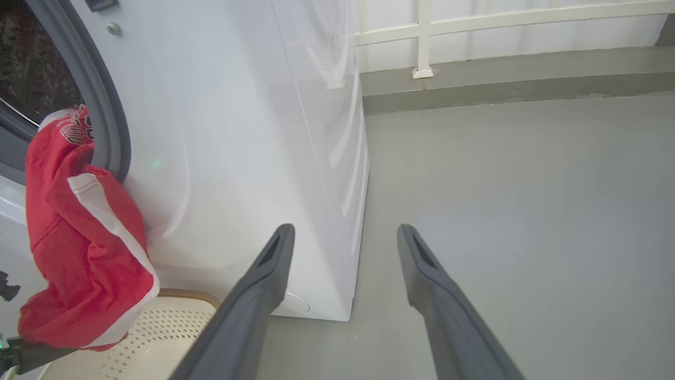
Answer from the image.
- distance from camera to the surface at x=301, y=305: 14 inches.
- range to the surface at x=495, y=304: 15 inches.
- direct distance the surface at x=480, y=192–the surface at x=216, y=72: 23 inches.
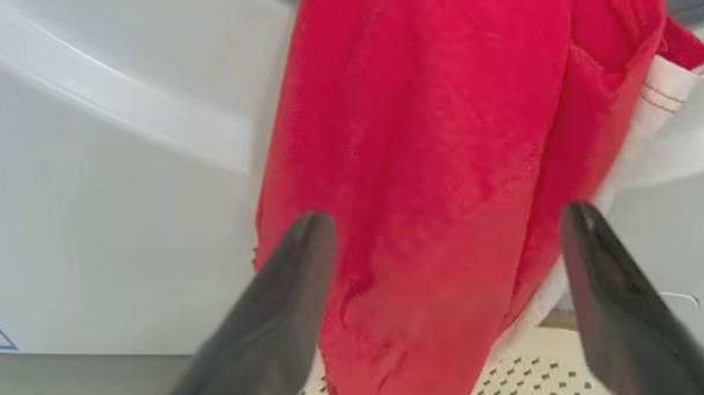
- distance from camera to the surface at x=228, y=194: 10 inches.
- range to the hanging cloth located at x=441, y=98: 7 inches.
- direct distance the surface at x=12, y=229–the hanging cloth located at x=441, y=98: 8 inches.
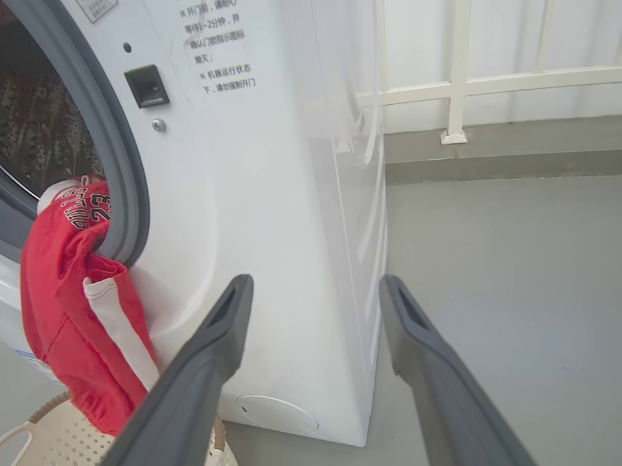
- distance from camera to the basket located at x=60, y=441: 16 inches.
- range to the surface at x=285, y=294: 9 inches.
- direct distance the surface at x=285, y=294–the basket located at x=60, y=441: 17 inches.
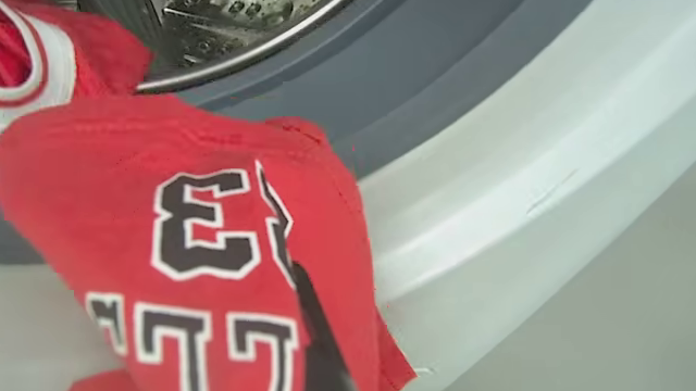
- distance from camera to the surface at x=616, y=168: 10 inches.
- range to the surface at x=389, y=71: 8 inches.
- direct distance the surface at x=389, y=71–the surface at x=587, y=104: 4 inches.
